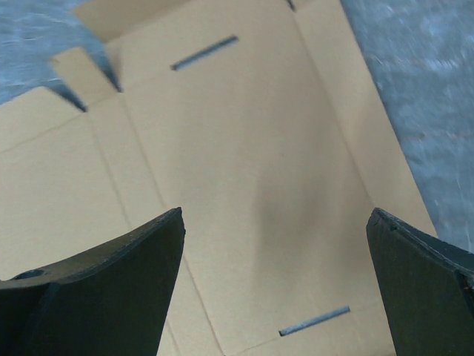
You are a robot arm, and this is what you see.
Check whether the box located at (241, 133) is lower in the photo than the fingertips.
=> No.
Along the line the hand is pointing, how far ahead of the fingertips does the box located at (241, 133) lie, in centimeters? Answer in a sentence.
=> Ignoring sideways offset, the box located at (241, 133) is ahead of the fingertips along the gripper's axis by 8.1cm.
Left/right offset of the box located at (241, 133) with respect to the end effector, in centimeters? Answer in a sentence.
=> To line the gripper up with the box located at (241, 133), it needs to move 2.3cm left.
